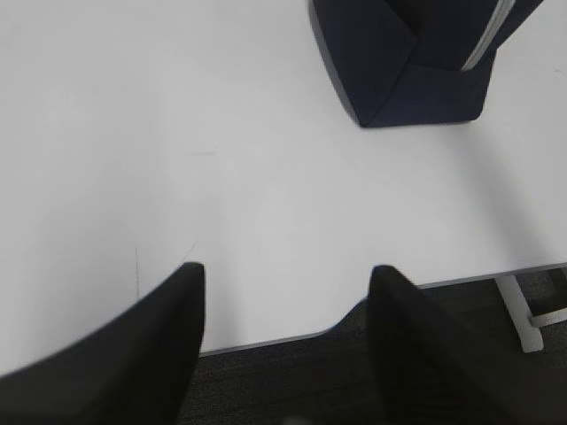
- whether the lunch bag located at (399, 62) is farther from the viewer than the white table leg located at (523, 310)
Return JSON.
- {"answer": false}
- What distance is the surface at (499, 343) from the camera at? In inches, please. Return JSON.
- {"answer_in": 44.7}
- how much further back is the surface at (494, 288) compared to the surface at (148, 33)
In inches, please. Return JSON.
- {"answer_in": 28.5}
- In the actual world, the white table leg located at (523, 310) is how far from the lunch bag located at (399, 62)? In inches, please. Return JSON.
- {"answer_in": 39.5}
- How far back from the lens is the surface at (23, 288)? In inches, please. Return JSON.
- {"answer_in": 13.1}
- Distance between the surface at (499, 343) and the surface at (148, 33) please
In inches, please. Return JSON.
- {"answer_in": 43.7}
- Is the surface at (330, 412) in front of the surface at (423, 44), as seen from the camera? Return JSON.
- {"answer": false}
